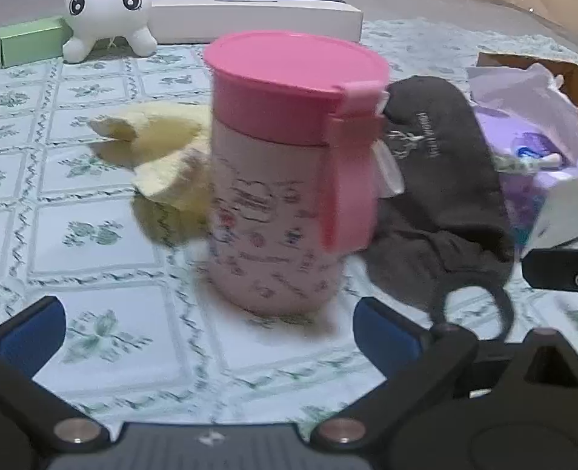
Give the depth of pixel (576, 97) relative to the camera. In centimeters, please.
About 58.2 centimeters.

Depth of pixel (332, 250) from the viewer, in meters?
About 0.210 meters.

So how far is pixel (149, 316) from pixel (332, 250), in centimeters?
About 10.8 centimeters.

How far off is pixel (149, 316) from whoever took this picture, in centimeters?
About 23.9 centimeters.

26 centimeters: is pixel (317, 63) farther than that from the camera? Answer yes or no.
No.

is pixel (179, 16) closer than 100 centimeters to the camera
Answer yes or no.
Yes.

